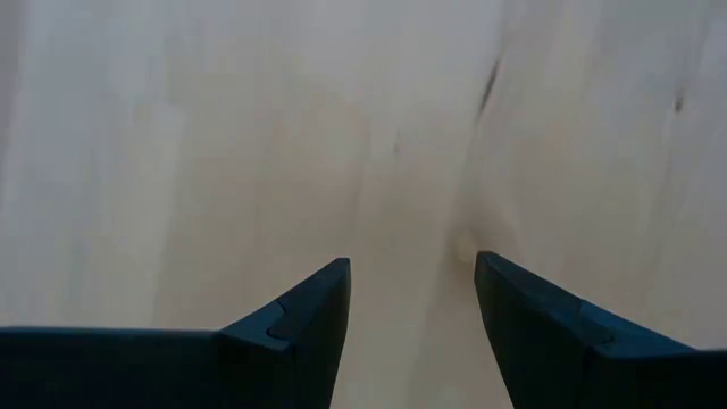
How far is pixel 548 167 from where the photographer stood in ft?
0.586

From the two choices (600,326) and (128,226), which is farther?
(128,226)

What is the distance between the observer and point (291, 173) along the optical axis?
7.35 inches

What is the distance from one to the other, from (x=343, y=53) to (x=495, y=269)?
13.5 cm

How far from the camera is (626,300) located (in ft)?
0.594

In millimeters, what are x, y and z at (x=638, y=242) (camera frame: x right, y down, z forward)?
(133, 17, 179)

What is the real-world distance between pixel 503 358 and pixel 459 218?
10.2 centimetres

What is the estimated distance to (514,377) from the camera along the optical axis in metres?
0.082

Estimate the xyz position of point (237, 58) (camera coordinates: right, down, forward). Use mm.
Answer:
(-65, -75, 184)

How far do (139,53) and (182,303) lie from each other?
132mm

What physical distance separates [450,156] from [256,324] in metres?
0.141

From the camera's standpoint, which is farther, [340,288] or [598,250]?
[598,250]

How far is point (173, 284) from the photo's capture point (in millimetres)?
195

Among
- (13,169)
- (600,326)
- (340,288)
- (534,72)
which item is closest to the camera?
(600,326)

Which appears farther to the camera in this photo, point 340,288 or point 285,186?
point 285,186

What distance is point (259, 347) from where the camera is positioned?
0.045m

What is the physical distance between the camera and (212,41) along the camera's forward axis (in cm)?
18.4

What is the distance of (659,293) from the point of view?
18.0 centimetres

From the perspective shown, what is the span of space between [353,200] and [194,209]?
8.3cm

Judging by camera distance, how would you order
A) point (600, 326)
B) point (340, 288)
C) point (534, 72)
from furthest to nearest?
point (534, 72), point (340, 288), point (600, 326)

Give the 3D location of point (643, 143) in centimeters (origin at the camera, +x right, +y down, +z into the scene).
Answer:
(13.3, -3.1, 17.5)

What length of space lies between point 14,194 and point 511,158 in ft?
0.862

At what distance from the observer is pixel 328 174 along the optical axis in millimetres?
186
